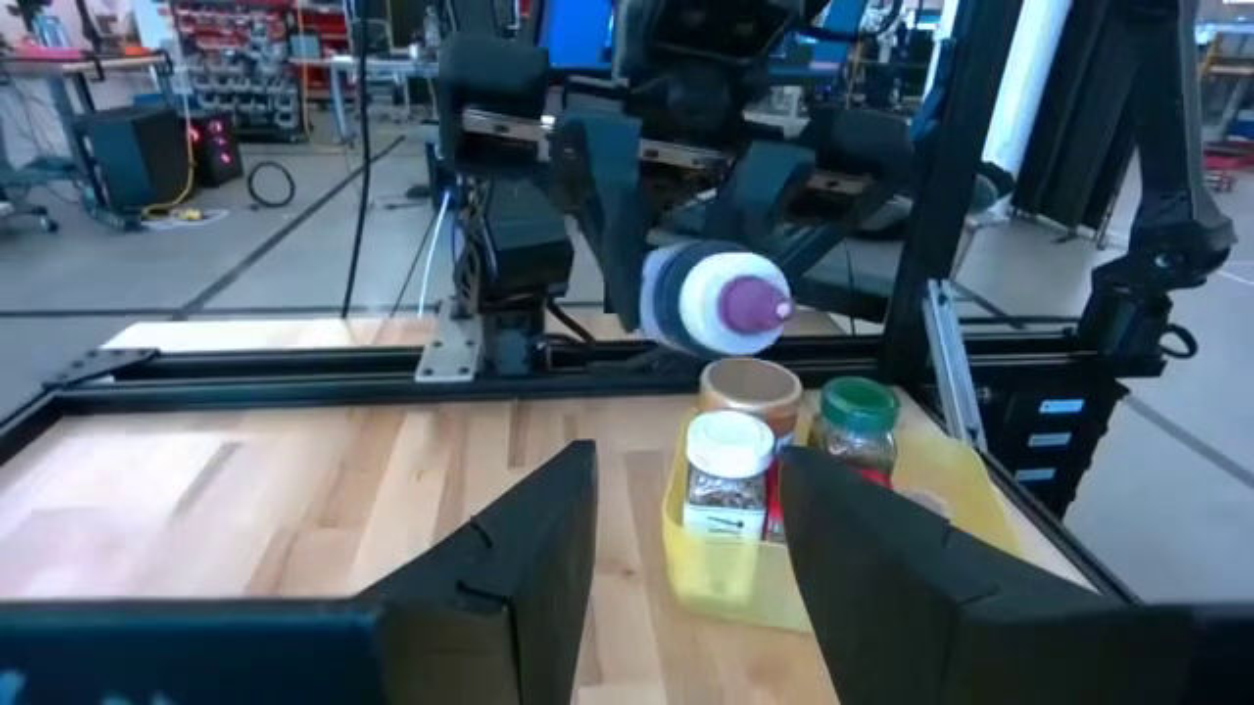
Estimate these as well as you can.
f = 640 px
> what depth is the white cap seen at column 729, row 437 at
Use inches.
12.8 inches
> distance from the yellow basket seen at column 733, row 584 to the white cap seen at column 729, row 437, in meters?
0.083 meters
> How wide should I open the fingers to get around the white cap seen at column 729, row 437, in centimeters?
4.5 centimeters
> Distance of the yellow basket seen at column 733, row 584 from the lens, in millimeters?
341 millimeters
